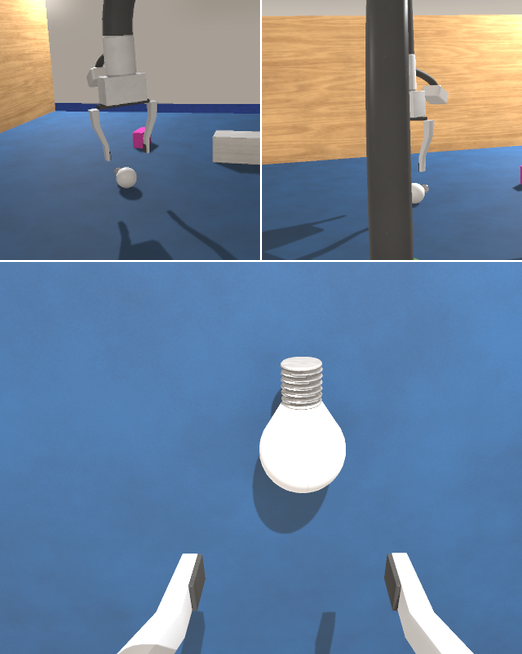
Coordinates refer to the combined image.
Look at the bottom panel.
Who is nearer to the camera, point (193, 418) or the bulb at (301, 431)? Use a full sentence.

In the depth comparison of point (193, 418) and the bulb at (301, 431), the closer one is the bulb at (301, 431).

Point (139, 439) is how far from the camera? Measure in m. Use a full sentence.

Along the camera's viewing axis, point (139, 439) is 0.207 metres out.

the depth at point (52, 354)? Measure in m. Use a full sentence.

The camera sees point (52, 354) at a depth of 0.190 metres.

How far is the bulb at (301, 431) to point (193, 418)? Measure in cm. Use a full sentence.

In the real scene, the bulb at (301, 431) and point (193, 418) are separated by 5.9 centimetres, point to point.

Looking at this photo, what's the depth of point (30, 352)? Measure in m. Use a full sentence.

Relative to the camera, point (30, 352) sits at a depth of 0.190 metres.

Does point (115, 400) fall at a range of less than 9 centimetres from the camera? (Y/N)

N

